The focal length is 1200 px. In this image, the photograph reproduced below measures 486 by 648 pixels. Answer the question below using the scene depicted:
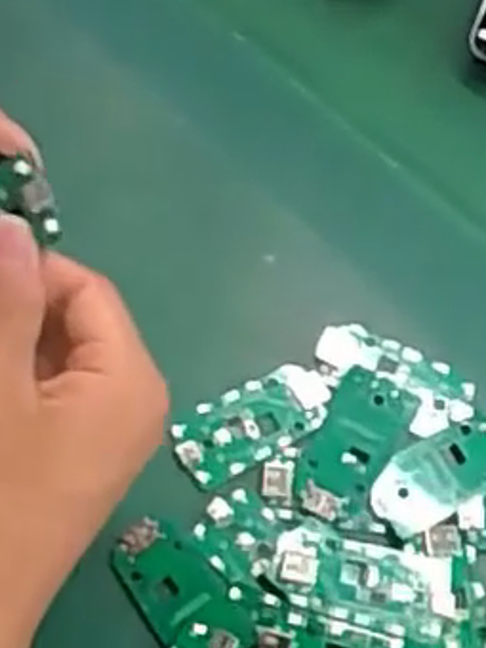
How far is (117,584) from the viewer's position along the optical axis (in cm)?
45.8

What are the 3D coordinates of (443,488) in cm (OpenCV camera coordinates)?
(7.8, 6.5, 48.0)

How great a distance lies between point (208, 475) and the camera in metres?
0.476

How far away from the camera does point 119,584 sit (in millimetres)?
458

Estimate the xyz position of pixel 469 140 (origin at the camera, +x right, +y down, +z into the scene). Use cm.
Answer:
(9.9, -8.1, 54.4)

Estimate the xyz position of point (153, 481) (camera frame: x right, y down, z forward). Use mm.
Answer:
(-36, 62, 473)

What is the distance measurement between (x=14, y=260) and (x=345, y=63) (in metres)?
0.242

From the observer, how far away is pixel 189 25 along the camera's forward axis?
1.826 ft

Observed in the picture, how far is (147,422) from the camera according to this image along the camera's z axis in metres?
0.353

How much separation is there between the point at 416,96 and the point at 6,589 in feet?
1.018

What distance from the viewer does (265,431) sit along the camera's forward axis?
0.482 metres

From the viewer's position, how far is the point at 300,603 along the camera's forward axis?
45.6cm

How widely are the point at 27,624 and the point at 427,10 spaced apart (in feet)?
1.136

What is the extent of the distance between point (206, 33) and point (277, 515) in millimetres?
226

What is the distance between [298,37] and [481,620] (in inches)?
10.57

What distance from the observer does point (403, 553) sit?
468 millimetres

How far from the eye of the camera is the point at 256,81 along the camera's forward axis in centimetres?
54.9
